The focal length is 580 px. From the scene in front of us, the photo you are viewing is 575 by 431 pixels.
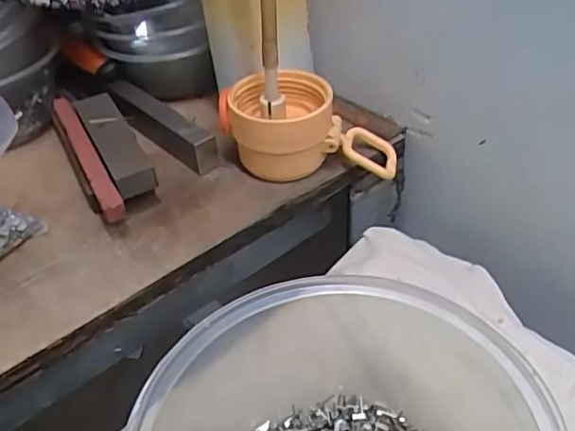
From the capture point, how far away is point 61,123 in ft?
1.329

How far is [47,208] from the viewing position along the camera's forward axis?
0.372 metres

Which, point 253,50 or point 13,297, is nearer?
point 13,297

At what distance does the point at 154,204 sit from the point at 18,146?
0.139 meters

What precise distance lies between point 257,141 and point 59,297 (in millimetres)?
142

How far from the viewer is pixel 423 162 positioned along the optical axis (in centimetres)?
39.5

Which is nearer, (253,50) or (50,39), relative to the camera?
(253,50)

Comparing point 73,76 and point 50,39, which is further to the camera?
point 73,76

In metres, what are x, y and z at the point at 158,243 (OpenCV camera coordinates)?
(-0.073, 0.016, 0.327)

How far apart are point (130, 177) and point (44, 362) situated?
10.9 centimetres

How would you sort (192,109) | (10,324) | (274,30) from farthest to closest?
1. (192,109)
2. (274,30)
3. (10,324)

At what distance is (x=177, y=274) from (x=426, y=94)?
0.196m

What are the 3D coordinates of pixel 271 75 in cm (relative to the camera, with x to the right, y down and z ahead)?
(-0.9, -8.2, 33.5)

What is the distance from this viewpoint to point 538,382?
198 millimetres

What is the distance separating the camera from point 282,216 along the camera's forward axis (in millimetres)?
353

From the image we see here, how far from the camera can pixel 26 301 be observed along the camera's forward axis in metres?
0.307

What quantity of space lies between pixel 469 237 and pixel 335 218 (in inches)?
3.78

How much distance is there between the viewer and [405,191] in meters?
0.417

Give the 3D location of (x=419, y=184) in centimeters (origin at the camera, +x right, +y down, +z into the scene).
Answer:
(9.2, -2.2, 40.4)

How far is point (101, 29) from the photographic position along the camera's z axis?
407 millimetres

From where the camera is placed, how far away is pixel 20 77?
389 mm

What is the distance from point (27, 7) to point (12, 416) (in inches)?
9.65

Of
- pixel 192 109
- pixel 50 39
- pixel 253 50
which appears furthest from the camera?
pixel 192 109
